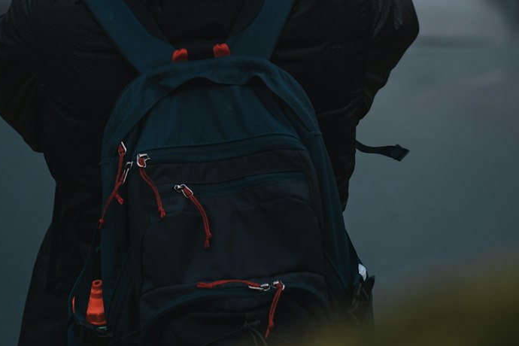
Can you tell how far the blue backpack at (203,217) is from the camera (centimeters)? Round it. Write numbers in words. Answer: One hundred forty-eight centimetres.
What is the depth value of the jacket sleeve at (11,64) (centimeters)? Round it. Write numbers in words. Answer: One hundred sixty-two centimetres.
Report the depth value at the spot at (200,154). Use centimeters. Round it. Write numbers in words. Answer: One hundred fifty centimetres.
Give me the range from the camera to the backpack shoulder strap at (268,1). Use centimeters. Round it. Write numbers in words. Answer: One hundred fifty-nine centimetres.
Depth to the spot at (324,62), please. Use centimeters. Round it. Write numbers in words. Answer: One hundred sixty-two centimetres.
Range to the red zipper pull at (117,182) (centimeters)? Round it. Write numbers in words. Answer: One hundred fifty centimetres.
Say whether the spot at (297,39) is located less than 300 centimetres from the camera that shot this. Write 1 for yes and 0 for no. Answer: 1
